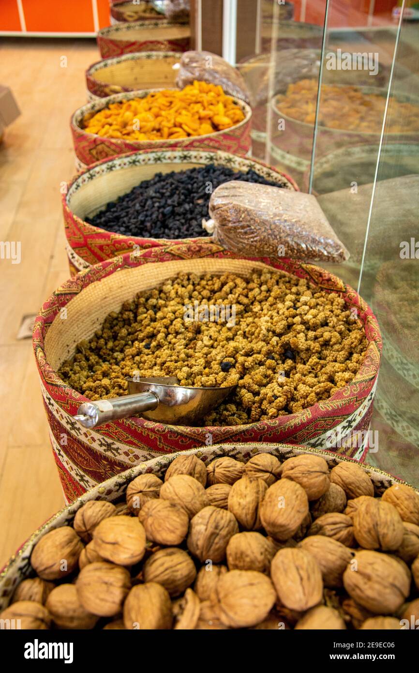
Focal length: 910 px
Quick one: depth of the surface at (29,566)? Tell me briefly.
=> Somewhere near 72.0 centimeters.
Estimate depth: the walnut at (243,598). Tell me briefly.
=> It's roughly 66.3 centimeters from the lens.
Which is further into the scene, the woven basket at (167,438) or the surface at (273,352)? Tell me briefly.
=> The surface at (273,352) is more distant.
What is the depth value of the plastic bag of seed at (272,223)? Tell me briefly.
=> 107.5 centimeters from the camera.
